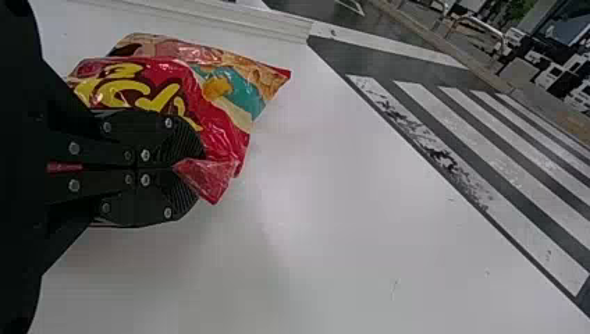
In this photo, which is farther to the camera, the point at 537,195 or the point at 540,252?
the point at 537,195

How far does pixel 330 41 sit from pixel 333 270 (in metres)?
3.553

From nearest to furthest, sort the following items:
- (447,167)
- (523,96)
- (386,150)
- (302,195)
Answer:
(302,195), (386,150), (447,167), (523,96)

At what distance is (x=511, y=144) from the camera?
3.246 meters

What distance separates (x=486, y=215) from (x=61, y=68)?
221.9 cm

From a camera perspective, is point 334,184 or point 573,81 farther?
point 573,81

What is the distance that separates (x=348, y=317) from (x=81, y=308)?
165mm

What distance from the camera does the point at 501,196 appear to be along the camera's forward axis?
2.213 m

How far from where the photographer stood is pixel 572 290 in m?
1.701

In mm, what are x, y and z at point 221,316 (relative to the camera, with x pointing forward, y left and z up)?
(186, 48, -93)

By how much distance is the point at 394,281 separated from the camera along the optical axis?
0.841ft

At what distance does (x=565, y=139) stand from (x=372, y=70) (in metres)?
3.415

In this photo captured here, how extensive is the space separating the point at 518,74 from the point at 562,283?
4.910m

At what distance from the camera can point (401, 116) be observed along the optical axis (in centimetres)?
260.5

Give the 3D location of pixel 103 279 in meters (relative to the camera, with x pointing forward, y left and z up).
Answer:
(0.175, 0.115, -0.066)

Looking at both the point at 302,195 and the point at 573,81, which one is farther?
the point at 573,81

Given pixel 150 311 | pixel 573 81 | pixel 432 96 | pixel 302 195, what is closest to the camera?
pixel 150 311

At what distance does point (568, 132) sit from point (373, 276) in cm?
628.5

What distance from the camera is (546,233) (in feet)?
6.794

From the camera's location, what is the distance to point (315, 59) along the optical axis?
58.3 cm

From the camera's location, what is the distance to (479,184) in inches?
87.59

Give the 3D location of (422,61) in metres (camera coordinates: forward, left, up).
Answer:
(4.517, -1.839, 1.561)

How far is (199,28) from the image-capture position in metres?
0.483
